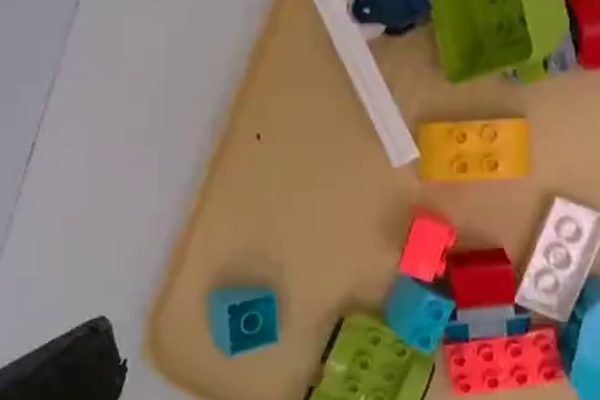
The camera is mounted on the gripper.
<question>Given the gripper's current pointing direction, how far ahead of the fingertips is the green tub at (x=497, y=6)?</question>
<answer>Close to 18.5 centimetres.</answer>
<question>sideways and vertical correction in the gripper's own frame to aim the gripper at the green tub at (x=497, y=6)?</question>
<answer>The sideways and vertical offset from the gripper's axis to the green tub at (x=497, y=6) is 5.8 centimetres to the right and 2.5 centimetres up.</answer>
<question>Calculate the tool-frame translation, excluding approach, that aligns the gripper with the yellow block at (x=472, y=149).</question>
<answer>To center the yellow block at (x=472, y=149) on the tool axis, the gripper moves 5.2 centimetres to the right and 5.2 centimetres down.</answer>
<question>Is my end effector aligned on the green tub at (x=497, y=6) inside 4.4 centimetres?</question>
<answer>No</answer>
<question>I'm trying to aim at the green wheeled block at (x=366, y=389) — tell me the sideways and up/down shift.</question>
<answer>That's 0.5 centimetres to the left and 18.2 centimetres down.</answer>
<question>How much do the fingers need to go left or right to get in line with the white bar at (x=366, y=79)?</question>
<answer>Looks like 0.5 centimetres to the left.</answer>
